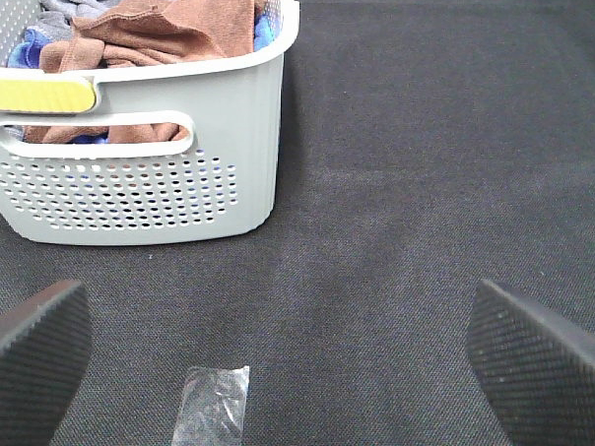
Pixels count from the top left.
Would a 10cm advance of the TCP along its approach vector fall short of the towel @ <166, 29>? Yes
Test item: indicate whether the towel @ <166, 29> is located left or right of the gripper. left
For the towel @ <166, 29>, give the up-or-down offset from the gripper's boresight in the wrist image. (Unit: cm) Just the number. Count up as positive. 5.0
